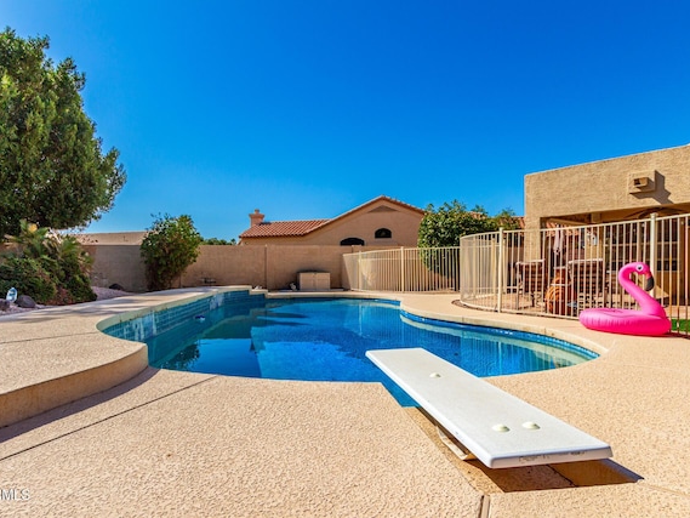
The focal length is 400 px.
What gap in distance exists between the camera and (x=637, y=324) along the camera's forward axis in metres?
5.78

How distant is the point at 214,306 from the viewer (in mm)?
12642

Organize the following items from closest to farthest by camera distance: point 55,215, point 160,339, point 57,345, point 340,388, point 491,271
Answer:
point 340,388 → point 57,345 → point 160,339 → point 491,271 → point 55,215

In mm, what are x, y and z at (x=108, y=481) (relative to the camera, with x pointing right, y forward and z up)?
(-1127, 1860, -1056)

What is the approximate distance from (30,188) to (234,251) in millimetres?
7631

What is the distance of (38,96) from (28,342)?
12019mm

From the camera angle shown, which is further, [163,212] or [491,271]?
[163,212]

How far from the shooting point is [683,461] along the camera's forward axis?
6.89 feet

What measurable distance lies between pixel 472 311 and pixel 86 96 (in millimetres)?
16864

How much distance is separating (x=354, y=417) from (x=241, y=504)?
1.11 meters

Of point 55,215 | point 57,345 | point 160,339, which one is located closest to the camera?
point 57,345

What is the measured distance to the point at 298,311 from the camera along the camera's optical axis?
1218 cm

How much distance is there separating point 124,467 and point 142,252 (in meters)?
15.2

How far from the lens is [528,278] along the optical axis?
9.13 m

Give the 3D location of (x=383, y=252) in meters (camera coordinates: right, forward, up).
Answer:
(1.53, 15.95, 0.24)

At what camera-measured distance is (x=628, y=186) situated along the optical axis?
374 inches

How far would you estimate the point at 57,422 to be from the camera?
2.59 metres

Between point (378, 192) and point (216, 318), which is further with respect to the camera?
point (378, 192)

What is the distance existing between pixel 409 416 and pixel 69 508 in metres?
1.93

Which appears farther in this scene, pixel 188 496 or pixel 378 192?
pixel 378 192

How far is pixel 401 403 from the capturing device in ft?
13.4

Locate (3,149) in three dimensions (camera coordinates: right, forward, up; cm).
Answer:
(-993, 1125, 317)

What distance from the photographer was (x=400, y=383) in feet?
9.46
